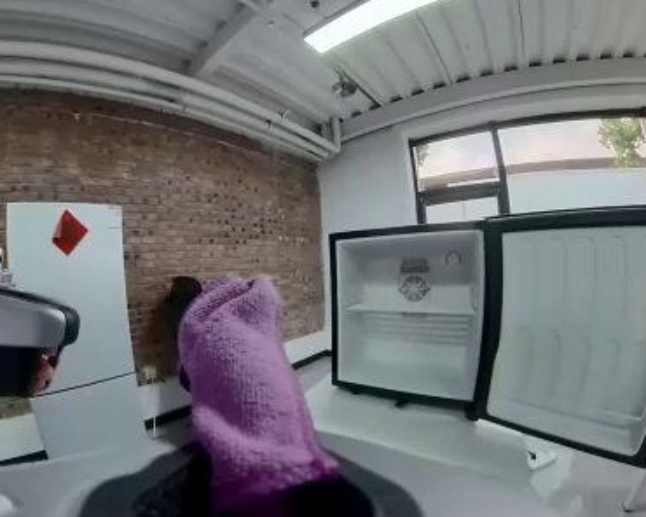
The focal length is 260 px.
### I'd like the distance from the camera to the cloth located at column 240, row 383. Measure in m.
0.06

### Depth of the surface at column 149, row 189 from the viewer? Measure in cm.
158

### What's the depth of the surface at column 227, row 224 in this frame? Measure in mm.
2150

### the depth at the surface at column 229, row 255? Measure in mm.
2140

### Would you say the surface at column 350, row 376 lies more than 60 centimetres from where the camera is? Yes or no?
Yes.

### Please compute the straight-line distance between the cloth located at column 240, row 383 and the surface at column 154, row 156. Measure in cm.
211

